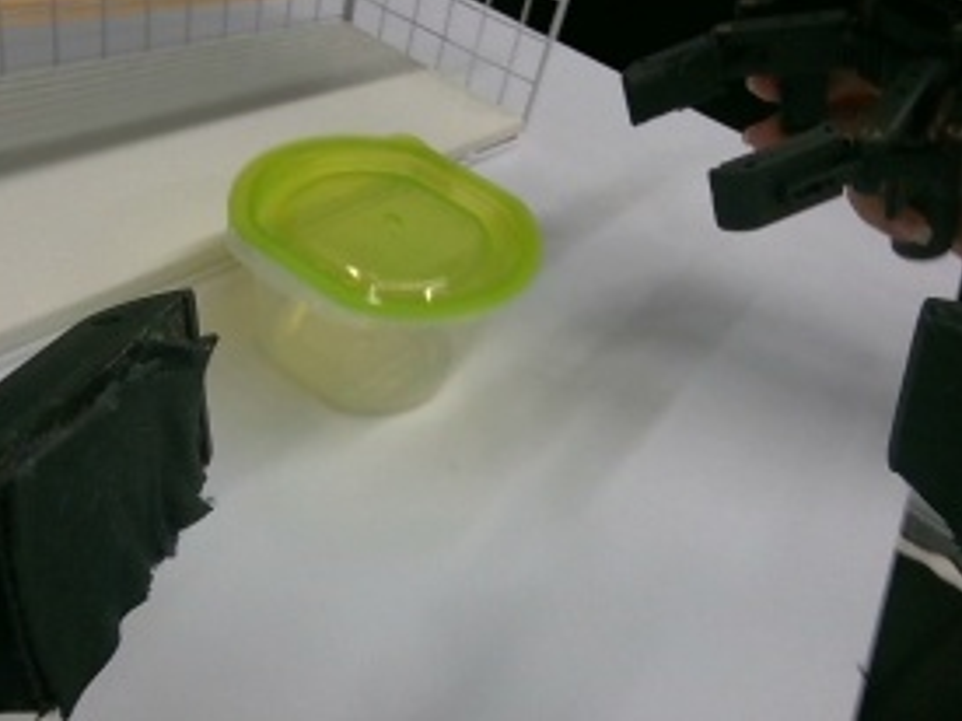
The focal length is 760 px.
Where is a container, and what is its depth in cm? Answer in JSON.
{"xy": [383, 243], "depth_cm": 25.1}
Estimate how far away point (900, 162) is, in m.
0.242
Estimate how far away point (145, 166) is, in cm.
32.7
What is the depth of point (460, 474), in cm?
26.1
